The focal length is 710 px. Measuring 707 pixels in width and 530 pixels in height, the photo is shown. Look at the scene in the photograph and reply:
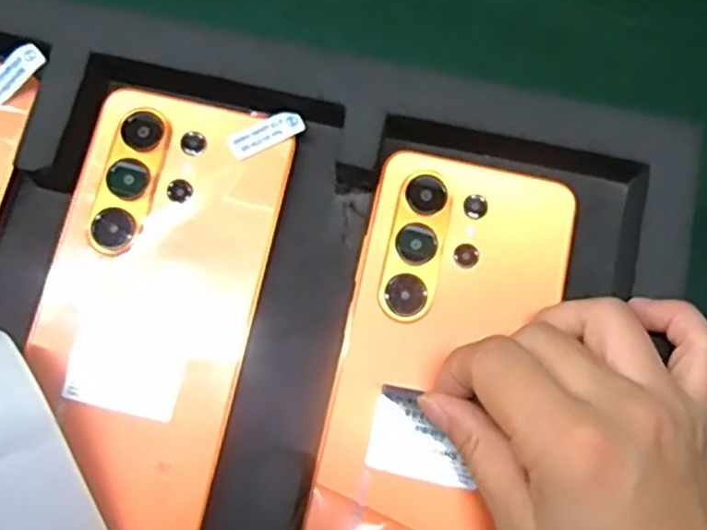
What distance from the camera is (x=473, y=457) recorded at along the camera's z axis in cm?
23.1

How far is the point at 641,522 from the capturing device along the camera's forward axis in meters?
0.191

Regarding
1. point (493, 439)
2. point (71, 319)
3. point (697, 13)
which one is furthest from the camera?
point (697, 13)

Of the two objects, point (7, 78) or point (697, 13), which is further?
point (697, 13)

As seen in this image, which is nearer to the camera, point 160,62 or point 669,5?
point 160,62

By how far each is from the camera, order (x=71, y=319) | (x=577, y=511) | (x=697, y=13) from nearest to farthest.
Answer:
1. (x=577, y=511)
2. (x=71, y=319)
3. (x=697, y=13)

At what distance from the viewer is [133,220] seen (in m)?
0.273

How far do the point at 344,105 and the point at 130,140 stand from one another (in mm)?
84

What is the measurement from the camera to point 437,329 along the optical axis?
266 millimetres

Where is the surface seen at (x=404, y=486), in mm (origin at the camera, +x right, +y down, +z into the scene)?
(19, 80, 258)

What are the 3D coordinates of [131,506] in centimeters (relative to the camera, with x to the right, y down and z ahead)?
(-7.8, 8.5, 25.5)

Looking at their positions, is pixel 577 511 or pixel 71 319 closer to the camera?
pixel 577 511

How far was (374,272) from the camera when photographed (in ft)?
0.887

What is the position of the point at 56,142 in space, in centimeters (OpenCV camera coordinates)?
(-11.1, -4.6, 27.0)

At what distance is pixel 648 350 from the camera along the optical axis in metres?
0.226

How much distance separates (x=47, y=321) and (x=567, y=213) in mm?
200

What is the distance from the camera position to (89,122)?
27.7 cm

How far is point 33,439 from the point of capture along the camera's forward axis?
0.766 ft

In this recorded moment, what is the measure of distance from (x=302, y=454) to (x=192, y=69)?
0.492ft

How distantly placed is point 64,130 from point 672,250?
230 millimetres

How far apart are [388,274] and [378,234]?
0.053 ft

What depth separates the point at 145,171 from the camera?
276 millimetres

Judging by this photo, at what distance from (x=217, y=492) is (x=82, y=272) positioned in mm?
95
